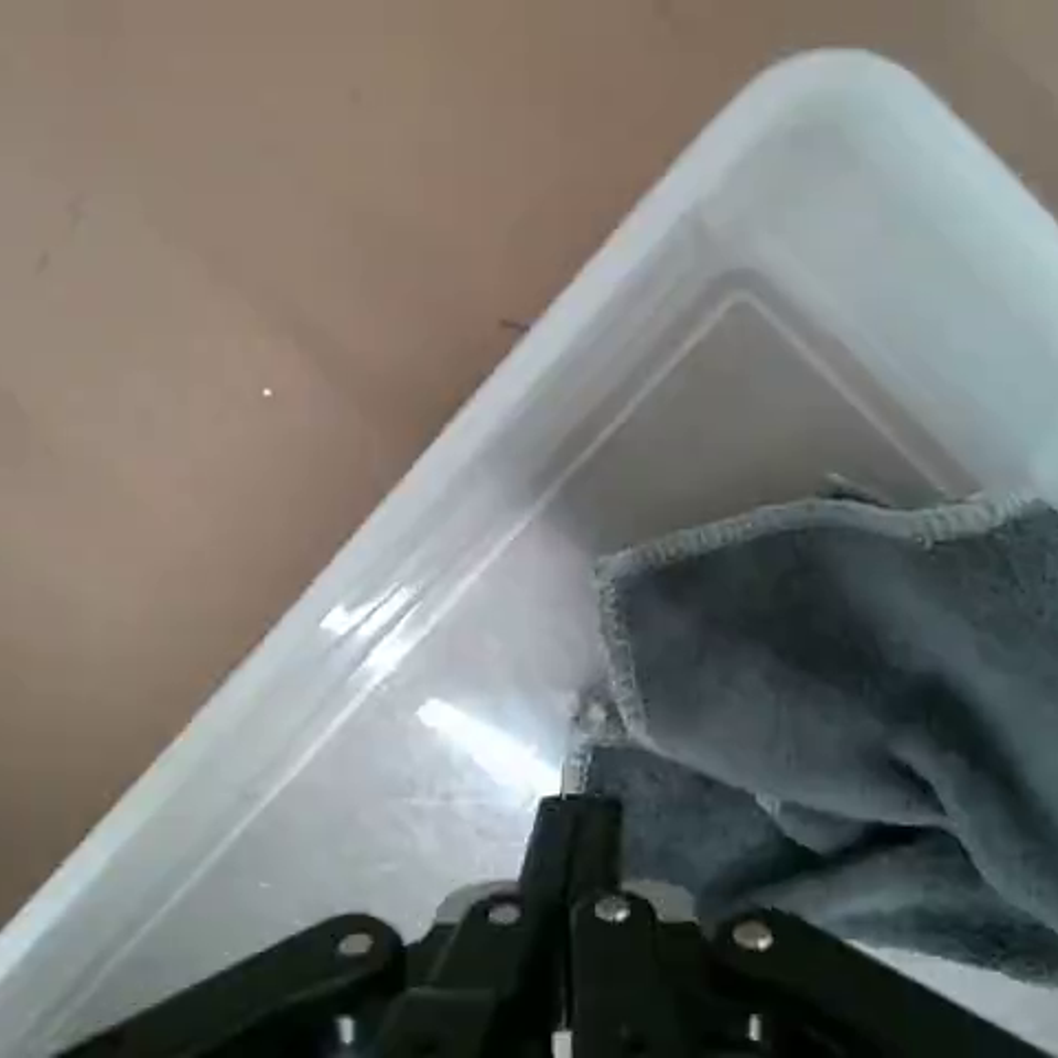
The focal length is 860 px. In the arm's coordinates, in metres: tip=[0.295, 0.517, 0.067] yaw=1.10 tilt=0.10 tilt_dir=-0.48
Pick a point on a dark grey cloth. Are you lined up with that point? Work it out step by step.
Dark grey cloth: pixel (918, 728)
Where the gripper would land: (599, 712)
Offset right in the image ≈ 0.068 m
Offset up in the image ≈ 0.008 m
Image right, in the arm's axes = (cos(yaw), sin(yaw)) = (cos(1.10), sin(1.10)) = (0.454, 0.891)
Image up, in the arm's axes = (-sin(yaw), cos(yaw)) = (-0.891, 0.454)
Move = offset right × image right + offset up × image up = 0.068 × (0.454, 0.891) + 0.008 × (-0.891, 0.454) = (0.024, 0.064) m
Target = tip + move = (0.295, 0.517) + (0.024, 0.064) = (0.319, 0.581) m
Length of the move = √(0.024² + 0.064²) = 0.068 m
Lined up (within 0.02 m)? 0.068 ≥ 0.02, so no
